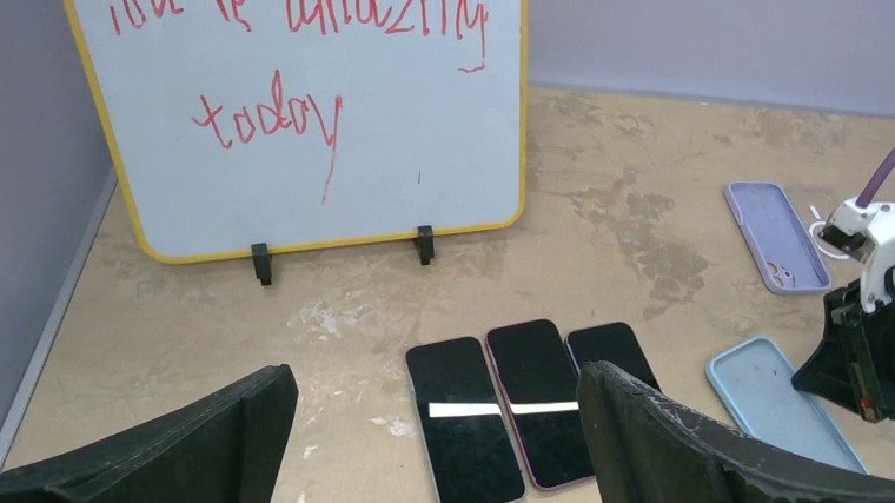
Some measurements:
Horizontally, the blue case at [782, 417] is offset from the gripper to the right.
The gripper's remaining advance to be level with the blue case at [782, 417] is 14 cm.
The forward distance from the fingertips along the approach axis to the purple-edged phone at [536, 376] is 16 cm.
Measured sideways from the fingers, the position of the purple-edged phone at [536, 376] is 7 cm to the right.
